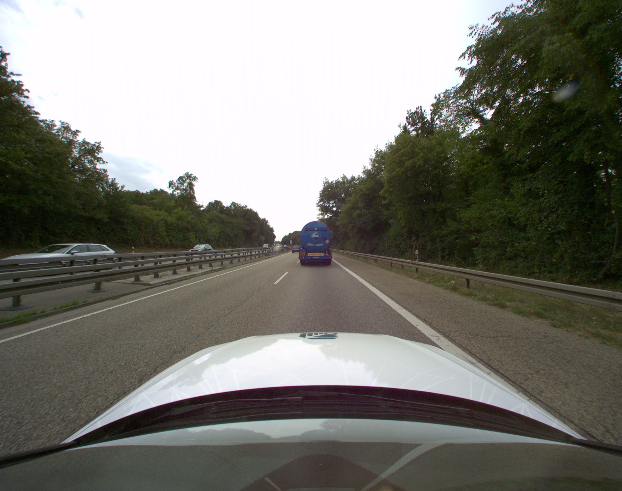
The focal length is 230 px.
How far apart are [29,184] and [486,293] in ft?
92.9

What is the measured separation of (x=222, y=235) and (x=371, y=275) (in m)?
56.2

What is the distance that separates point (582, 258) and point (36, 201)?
1223 inches

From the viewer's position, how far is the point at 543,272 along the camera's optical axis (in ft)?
25.8

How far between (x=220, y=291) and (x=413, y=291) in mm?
6249

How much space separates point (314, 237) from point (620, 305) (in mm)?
13888

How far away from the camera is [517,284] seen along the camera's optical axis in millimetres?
5783

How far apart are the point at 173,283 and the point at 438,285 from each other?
10.7 metres

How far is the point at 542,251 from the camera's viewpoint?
8759 mm

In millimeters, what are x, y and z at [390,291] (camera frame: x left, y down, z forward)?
(-2394, 1504, 7449)

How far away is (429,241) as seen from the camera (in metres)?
16.9

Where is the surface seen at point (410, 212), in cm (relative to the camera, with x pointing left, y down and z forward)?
(-736, -245, 1807)

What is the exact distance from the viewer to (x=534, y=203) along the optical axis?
8480mm

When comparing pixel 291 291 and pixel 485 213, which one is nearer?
pixel 291 291

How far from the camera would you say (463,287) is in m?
7.73

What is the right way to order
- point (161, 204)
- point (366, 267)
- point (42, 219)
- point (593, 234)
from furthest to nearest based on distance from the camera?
point (161, 204) → point (42, 219) → point (366, 267) → point (593, 234)

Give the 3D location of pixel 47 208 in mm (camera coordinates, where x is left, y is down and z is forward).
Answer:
(21162, -2792, 18405)

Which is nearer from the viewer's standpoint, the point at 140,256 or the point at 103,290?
the point at 103,290

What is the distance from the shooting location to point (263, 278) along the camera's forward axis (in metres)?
11.0

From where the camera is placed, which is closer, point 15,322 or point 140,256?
point 15,322

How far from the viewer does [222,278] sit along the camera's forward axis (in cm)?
1115

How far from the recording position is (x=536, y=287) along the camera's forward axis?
17.3ft

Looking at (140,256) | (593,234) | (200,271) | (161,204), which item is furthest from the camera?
(161,204)
